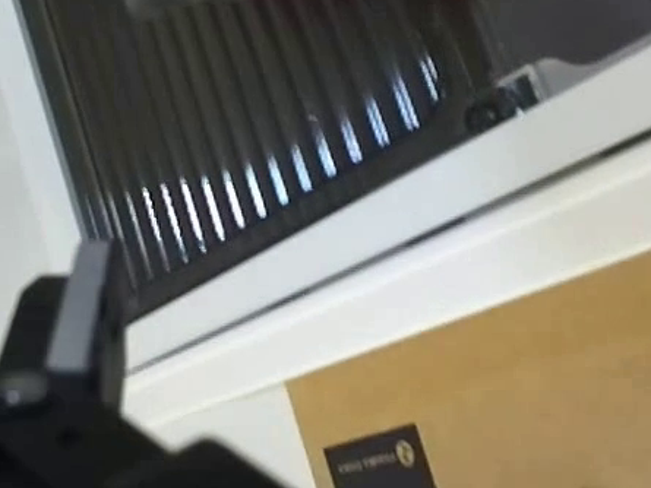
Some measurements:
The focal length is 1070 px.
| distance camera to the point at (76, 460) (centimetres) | 10.4 |
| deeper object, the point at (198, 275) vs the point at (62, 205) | point at (62, 205) |
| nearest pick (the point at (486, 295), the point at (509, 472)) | point at (486, 295) |
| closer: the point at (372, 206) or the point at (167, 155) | point at (372, 206) |
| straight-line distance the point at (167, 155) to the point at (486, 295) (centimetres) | 14.1 |
